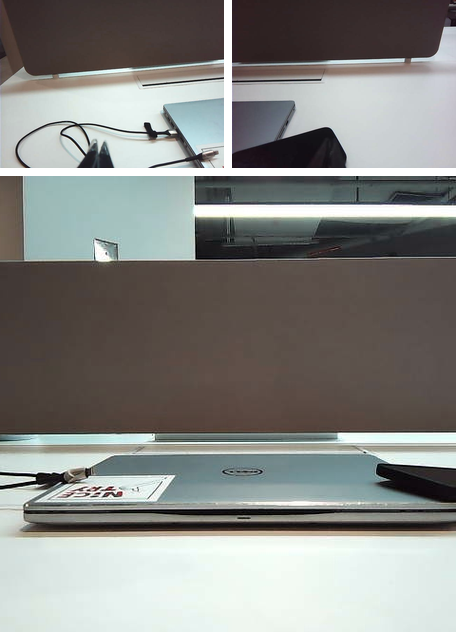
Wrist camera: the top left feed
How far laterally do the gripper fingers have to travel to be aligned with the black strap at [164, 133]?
Right 0.105 metres
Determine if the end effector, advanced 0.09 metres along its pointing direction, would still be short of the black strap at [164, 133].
Yes
